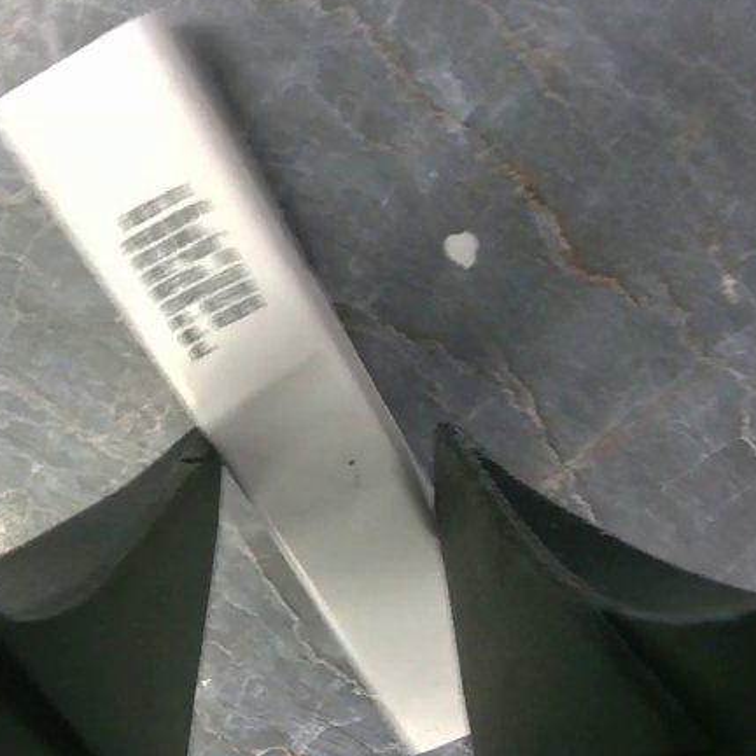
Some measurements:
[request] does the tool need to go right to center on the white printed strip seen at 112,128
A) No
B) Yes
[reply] A)
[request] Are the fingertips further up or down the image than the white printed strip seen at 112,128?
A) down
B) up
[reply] A)
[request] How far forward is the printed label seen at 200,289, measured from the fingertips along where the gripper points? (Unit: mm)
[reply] 6 mm
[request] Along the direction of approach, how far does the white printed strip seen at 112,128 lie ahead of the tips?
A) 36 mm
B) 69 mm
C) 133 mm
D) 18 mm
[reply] D)
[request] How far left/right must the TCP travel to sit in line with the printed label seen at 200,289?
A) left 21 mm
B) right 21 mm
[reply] A)
